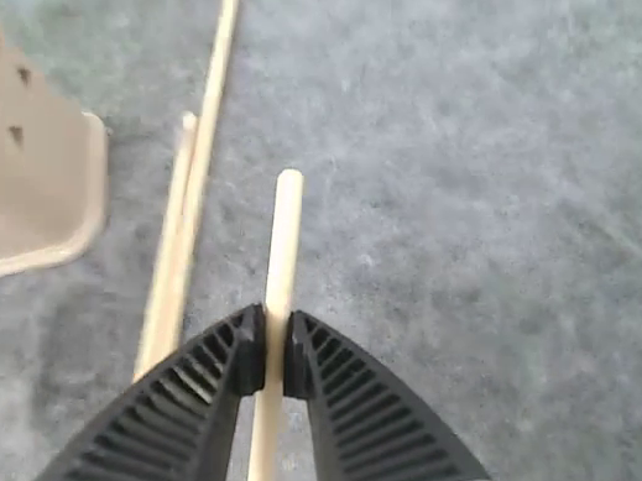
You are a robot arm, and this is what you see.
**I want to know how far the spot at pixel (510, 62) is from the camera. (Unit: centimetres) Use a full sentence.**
Measured from the camera, the spot at pixel (510, 62) is 20.8 cm away.

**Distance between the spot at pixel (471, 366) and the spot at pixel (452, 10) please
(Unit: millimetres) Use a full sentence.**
A string stretched from the spot at pixel (471, 366) to the spot at pixel (452, 10) would measure 143 mm.

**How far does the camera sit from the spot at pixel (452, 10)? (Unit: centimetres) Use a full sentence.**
The spot at pixel (452, 10) has a depth from the camera of 22.6 cm.

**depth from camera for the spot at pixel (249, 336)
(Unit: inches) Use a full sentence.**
The spot at pixel (249, 336) lies at roughly 4.5 in from the camera.

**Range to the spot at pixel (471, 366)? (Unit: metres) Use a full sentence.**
Relative to the camera, the spot at pixel (471, 366) sits at a depth of 0.169 m.

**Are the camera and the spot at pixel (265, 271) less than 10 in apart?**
yes

